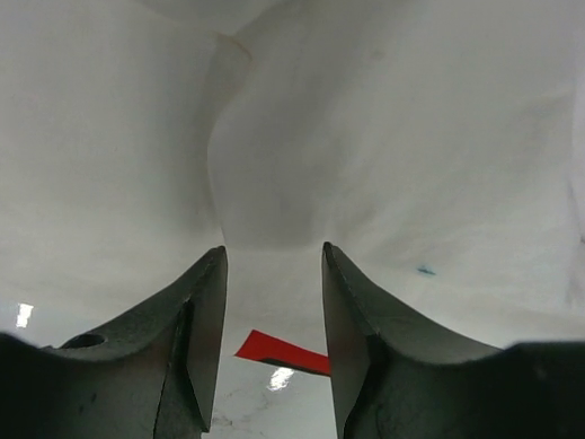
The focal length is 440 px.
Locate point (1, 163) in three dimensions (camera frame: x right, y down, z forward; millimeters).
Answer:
(-92, -18, 134)

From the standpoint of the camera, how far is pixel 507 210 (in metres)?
0.184

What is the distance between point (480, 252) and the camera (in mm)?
195

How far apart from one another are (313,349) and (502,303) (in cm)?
9.5

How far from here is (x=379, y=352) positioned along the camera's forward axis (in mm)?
69

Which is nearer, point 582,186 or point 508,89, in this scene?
point 508,89

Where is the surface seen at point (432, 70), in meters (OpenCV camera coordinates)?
(0.045, -0.048, 0.142)

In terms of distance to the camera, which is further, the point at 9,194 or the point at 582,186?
the point at 582,186

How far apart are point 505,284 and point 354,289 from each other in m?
0.139

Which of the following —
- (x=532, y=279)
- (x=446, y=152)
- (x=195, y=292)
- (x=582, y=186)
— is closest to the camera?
(x=195, y=292)

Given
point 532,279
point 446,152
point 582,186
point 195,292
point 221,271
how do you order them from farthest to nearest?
point 532,279, point 582,186, point 446,152, point 221,271, point 195,292

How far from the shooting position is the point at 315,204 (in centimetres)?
16.3

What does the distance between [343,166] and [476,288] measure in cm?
9.9

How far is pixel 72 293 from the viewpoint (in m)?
0.170

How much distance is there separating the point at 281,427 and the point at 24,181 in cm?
19.1

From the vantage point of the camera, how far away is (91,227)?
154mm

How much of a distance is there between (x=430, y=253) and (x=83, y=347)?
0.494ft

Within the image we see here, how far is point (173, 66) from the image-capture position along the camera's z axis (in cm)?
12.6

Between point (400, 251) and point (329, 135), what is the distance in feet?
0.206

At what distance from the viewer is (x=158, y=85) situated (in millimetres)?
129

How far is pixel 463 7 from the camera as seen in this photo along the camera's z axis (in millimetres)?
131

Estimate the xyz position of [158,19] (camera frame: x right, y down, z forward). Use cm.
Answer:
(-3.7, -5.5, 11.8)

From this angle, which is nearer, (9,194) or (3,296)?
(9,194)
